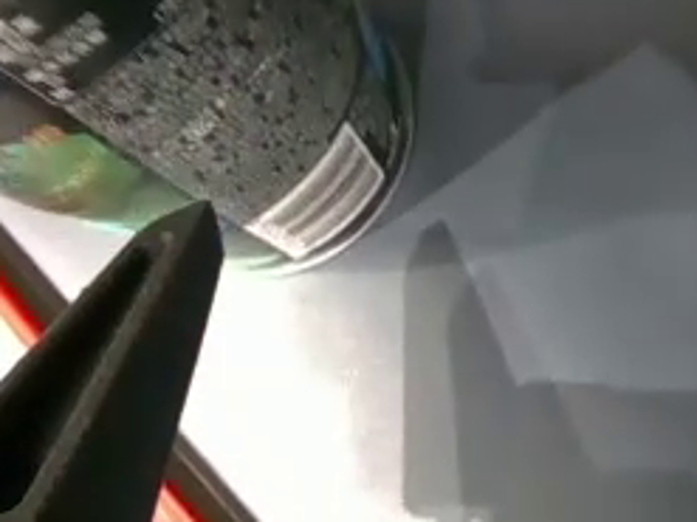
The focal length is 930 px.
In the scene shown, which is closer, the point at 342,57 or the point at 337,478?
the point at 342,57

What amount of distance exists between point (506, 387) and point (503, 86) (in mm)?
66

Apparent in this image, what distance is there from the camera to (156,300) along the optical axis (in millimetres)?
107

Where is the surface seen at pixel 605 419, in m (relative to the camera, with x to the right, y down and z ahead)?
(0.053, 0.032, 0.184)

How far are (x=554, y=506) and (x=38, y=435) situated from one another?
0.387ft

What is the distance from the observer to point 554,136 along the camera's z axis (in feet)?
0.65

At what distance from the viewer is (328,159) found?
16.2 centimetres

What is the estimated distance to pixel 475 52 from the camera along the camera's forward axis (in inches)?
8.13

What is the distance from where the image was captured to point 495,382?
0.19m

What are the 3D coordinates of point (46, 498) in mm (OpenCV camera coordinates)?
(-24, 20, 82)

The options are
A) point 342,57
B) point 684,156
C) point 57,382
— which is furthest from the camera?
point 684,156

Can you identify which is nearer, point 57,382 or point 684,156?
point 57,382

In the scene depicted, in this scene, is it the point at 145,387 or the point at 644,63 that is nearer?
the point at 145,387

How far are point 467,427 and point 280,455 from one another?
3.9 centimetres

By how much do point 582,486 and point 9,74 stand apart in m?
0.13

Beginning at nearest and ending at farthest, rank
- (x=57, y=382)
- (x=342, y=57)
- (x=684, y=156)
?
(x=57, y=382)
(x=342, y=57)
(x=684, y=156)

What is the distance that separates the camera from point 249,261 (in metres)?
0.19

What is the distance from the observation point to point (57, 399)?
9.7cm

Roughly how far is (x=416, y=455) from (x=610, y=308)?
1.98 inches

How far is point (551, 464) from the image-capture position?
7.27 inches

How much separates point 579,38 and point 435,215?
52mm

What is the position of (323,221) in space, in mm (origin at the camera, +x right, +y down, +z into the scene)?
(-4, -7, 176)

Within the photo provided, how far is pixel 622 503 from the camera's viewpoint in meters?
0.18
